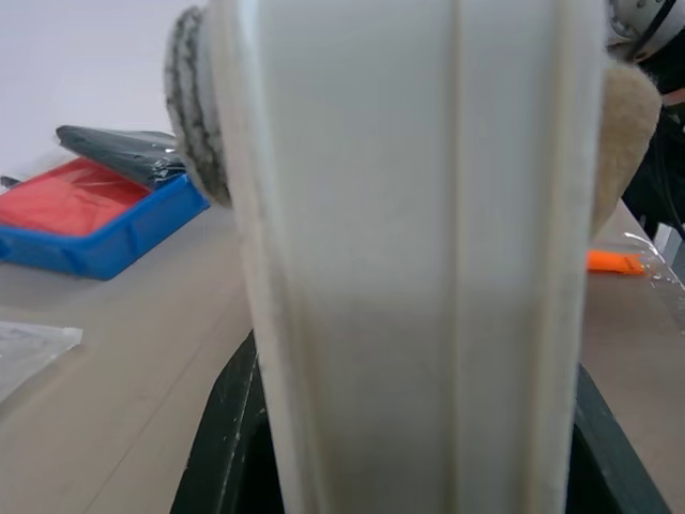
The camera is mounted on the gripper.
Tell which is farther away: point (27, 212) or the spot seen at (407, 269). point (27, 212)
What depth does the camera see point (643, 257) at, in cm? Digits only. 38.0
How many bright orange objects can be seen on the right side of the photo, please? There is one bright orange object on the right side.
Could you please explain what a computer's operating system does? An operating system manages the computer's hardware and lets other programs run on it.
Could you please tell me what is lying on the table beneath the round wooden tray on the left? The tray on the left is actually a blue rectangular one, and it rests directly on the tabletop.
Can you tell how far the blue tray seen at (108, 241) is from the camera, in cm? Digits only. 47.3
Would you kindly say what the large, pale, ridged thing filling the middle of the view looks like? A white, plastic-looking object
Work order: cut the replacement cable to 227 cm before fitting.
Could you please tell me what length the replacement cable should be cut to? 227 cm
